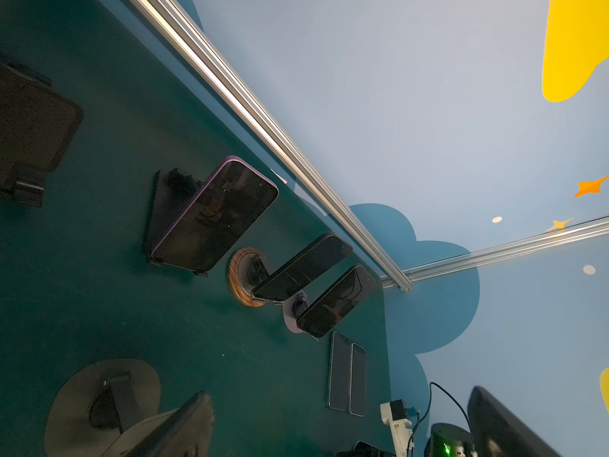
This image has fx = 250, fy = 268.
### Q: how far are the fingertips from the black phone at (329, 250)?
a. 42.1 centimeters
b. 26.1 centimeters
b

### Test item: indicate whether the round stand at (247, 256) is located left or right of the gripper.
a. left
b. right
a

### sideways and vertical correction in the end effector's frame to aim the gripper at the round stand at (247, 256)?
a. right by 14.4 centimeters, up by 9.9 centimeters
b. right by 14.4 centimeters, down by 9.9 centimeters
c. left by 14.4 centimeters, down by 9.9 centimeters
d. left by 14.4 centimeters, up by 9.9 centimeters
c

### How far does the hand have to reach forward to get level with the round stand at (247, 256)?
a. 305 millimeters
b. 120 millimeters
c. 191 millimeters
a

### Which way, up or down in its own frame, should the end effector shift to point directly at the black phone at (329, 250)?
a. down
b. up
a

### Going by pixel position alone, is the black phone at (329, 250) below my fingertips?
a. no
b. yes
a

